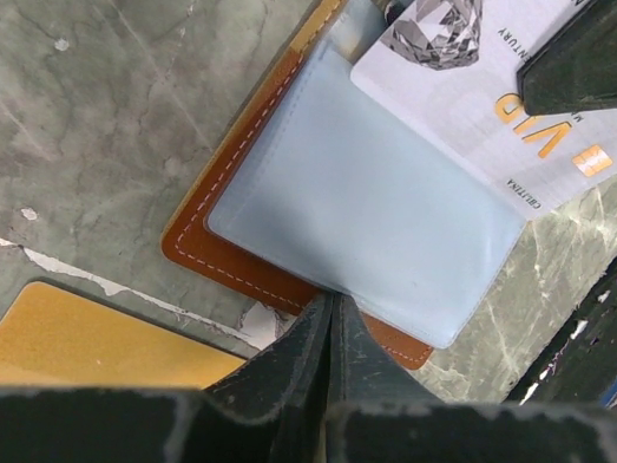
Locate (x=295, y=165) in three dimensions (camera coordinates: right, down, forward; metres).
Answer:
(-0.003, -0.016, 0.125)

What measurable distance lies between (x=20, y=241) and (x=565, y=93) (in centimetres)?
13.0

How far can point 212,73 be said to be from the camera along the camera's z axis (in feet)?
0.385

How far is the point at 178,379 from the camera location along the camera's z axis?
14.6 centimetres

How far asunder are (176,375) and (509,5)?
12.7 cm

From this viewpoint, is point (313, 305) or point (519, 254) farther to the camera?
point (519, 254)

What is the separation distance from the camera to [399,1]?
0.119m

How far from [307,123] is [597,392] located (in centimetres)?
21.8

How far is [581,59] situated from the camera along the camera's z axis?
11.2cm

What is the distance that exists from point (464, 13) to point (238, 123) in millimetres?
58

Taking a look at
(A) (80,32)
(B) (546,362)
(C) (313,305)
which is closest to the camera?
(A) (80,32)

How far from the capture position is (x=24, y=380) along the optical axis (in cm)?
12.9

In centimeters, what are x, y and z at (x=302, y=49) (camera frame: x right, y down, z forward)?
(-0.1, -4.3, 12.1)

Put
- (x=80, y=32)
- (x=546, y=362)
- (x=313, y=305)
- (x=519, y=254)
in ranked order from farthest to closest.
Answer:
(x=546, y=362) → (x=519, y=254) → (x=313, y=305) → (x=80, y=32)

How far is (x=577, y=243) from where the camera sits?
0.192m

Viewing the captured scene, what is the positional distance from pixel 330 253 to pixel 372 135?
0.033 m

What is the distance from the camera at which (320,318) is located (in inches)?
4.67

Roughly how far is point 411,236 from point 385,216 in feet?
0.037

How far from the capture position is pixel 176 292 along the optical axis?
136mm

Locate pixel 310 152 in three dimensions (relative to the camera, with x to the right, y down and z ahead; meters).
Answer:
(0.001, -0.019, 0.126)

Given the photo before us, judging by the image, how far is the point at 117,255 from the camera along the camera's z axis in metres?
0.126

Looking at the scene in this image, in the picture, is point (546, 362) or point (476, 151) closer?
point (476, 151)

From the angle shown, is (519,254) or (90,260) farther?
(519,254)
